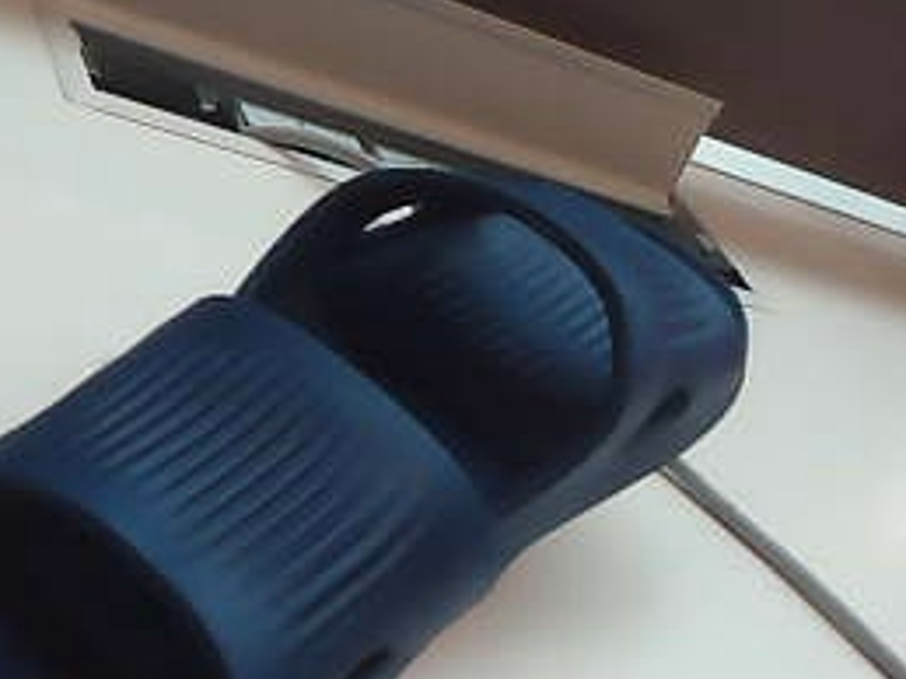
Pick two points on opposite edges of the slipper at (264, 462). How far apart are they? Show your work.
Physical size ≈ 10.2 cm
Edges: (160, 329), (412, 652)
Size in the image = √((412 - 160)² + (652 - 329)²) = 410 px
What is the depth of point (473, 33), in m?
0.77
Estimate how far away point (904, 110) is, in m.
0.90
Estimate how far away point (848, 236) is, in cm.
94.7
